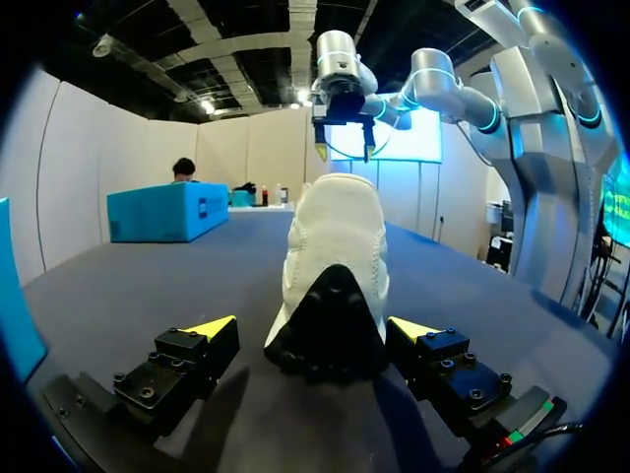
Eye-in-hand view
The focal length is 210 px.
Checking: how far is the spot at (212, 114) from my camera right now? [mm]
It's 4318 mm away.

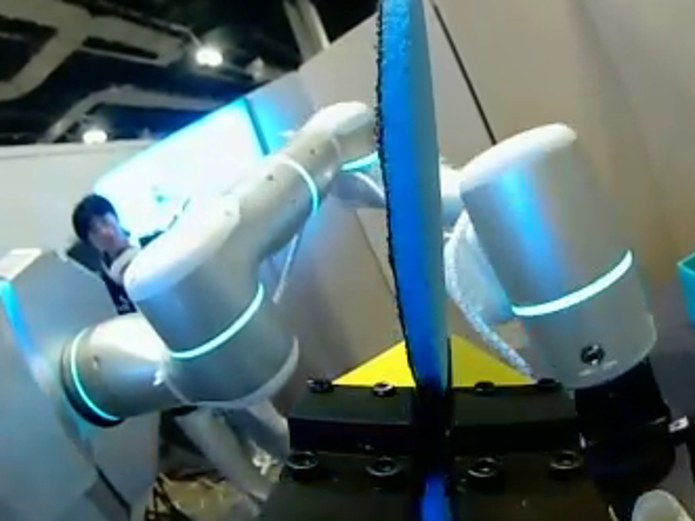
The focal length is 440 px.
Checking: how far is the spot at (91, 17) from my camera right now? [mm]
It's 3498 mm away.

